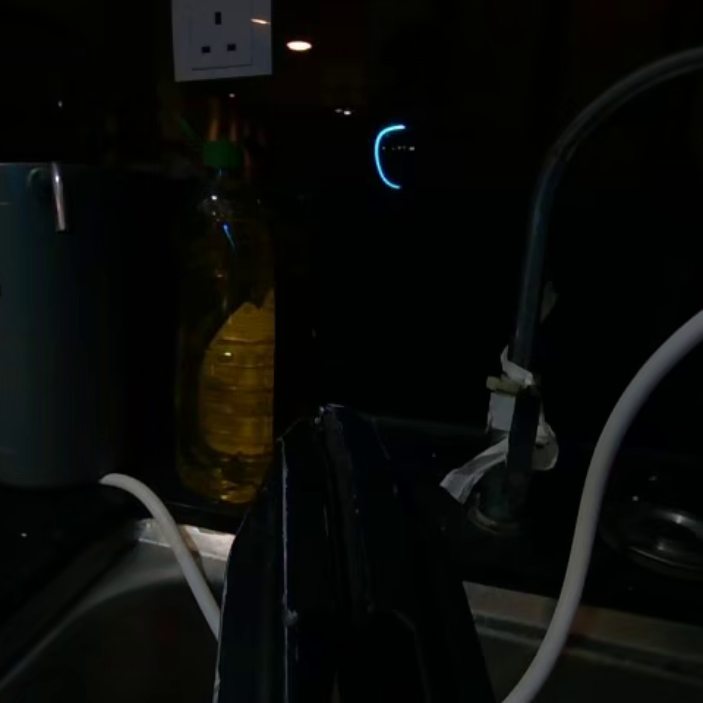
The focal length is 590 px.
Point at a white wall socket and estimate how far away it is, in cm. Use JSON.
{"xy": [220, 35], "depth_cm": 43.7}
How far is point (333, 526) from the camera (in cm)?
7.6
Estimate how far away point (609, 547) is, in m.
0.38
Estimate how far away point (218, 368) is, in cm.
43.9
